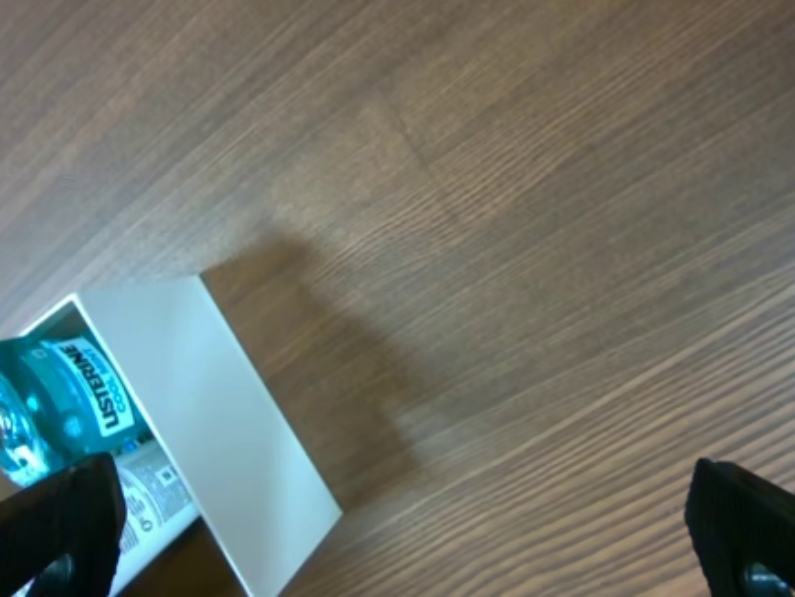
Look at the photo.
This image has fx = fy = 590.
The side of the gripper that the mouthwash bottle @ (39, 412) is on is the left.
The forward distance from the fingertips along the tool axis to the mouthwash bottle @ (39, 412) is 5.7 in.
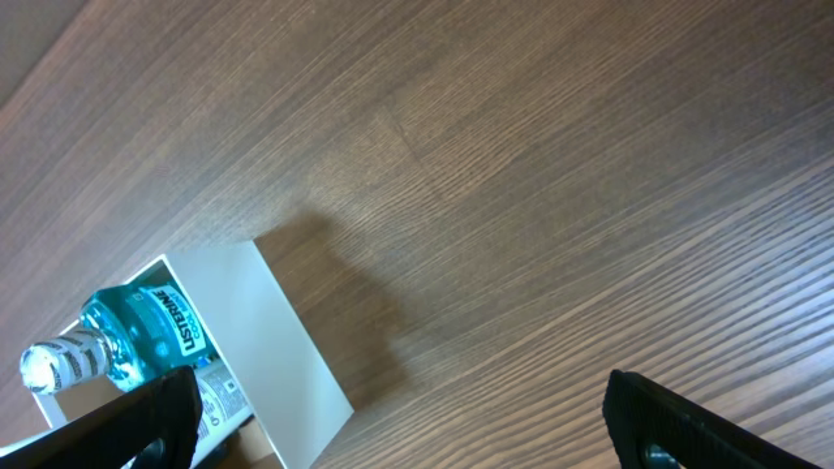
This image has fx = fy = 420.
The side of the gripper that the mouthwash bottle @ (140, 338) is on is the left.
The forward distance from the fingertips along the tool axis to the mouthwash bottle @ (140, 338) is 5.7 in.
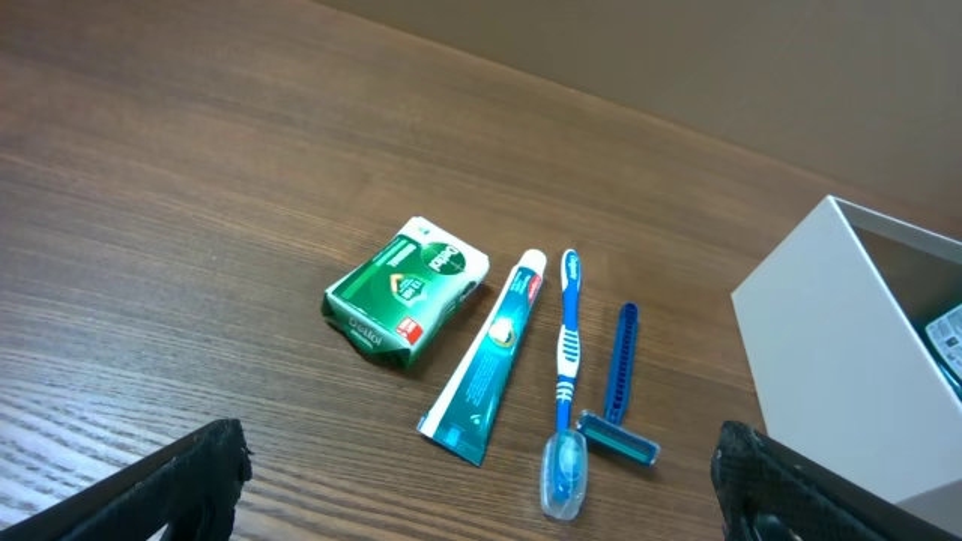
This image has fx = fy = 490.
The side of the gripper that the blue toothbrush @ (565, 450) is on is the right.
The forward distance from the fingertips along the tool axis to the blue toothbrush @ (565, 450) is 3.9 in.
